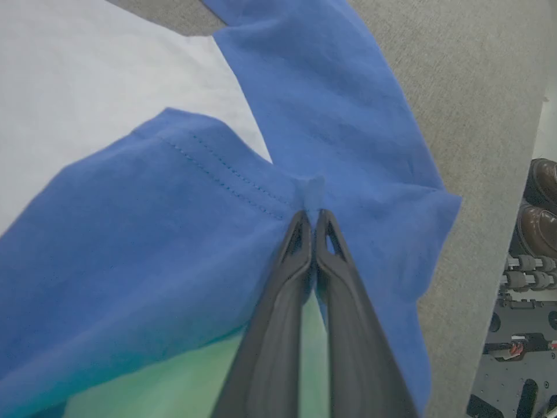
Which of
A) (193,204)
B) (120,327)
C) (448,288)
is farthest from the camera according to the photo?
(448,288)

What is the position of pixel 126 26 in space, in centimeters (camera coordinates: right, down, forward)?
(-7.6, -9.1, 14.3)

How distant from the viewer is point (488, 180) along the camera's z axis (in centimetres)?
16.8

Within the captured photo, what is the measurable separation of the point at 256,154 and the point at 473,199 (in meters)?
0.132

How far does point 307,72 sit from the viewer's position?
0.150 meters

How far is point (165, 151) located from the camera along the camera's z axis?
4.83 inches

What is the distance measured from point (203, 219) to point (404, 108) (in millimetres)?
120

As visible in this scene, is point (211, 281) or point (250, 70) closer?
point (211, 281)

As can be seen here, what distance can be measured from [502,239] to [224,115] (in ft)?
0.578

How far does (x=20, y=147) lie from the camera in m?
0.118

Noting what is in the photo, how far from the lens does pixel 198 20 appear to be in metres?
0.152

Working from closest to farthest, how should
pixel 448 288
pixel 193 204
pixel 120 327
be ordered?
pixel 120 327 < pixel 193 204 < pixel 448 288

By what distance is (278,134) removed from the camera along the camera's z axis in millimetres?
143

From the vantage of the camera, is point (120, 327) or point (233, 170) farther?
point (233, 170)

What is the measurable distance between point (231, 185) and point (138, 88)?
6.4 cm

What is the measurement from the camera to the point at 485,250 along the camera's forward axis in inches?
6.13

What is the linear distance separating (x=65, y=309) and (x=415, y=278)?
14.4cm

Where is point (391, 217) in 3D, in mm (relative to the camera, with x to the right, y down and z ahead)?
(55, 4, 135)

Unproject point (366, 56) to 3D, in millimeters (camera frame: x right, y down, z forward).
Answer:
(48, -84, 150)

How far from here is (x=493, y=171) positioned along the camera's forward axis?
170mm

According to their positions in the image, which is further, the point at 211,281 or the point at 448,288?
the point at 448,288

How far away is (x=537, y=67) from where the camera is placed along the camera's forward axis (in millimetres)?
209
